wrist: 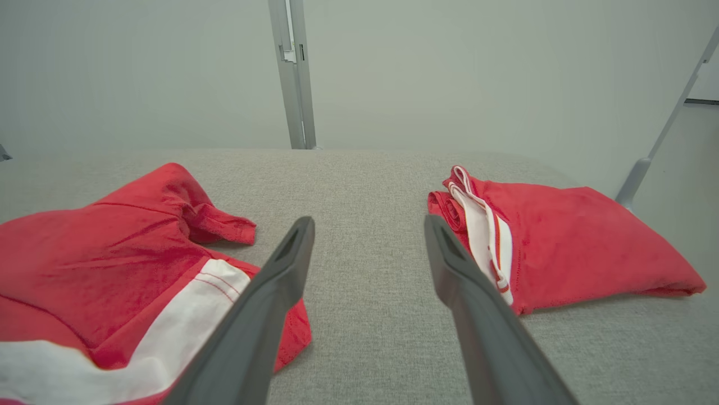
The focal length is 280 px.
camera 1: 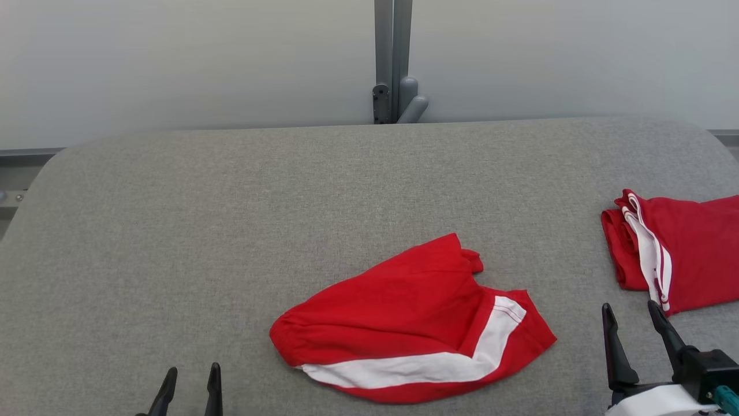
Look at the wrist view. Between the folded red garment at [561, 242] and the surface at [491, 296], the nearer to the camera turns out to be the surface at [491, 296].
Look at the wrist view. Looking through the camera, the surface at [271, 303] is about 7 cm away.
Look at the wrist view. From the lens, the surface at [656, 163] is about 77 cm away.
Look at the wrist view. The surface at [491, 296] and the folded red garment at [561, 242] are 22 cm apart.
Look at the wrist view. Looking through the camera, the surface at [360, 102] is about 74 cm away.
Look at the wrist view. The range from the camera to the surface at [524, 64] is 66 cm.
